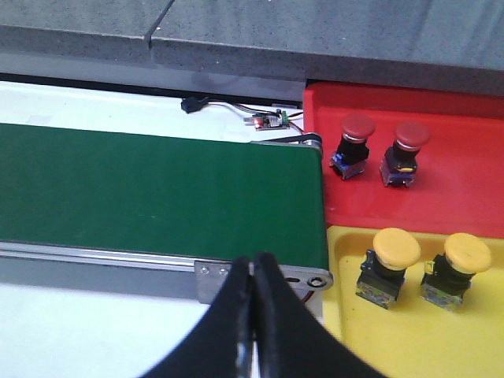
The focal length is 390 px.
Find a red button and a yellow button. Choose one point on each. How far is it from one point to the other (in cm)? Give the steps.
Red button: at (357, 126), depth ≈ 42.6 cm
Yellow button: at (396, 248), depth ≈ 31.9 cm
Offset in the image plane ≈ 11.5 cm
Depth offset = 42.6 - 31.9 = 10.7 cm
Distance = √(offset in the image plane² + depth offset²) = √(11.5² + 10.7²) = 15.7 cm
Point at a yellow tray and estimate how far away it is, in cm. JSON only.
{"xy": [413, 339], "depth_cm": 34.4}
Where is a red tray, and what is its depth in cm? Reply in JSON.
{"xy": [455, 196], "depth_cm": 45.7}
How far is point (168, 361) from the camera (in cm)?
6.5
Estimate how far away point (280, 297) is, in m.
0.087
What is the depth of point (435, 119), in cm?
55.5
